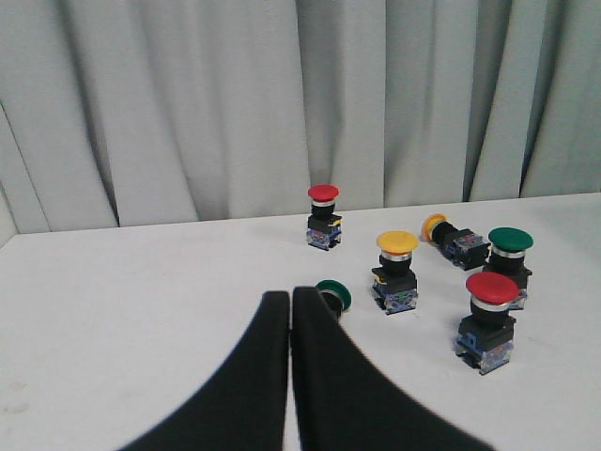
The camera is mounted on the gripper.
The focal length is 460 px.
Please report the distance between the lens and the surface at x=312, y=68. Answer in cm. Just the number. 61.5
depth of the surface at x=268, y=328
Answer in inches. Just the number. 3.7
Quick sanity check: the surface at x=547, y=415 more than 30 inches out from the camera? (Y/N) N
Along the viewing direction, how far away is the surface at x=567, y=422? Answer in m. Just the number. 0.338
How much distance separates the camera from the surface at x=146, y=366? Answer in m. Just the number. 0.423
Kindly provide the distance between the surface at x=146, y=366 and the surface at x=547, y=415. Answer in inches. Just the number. 13.0
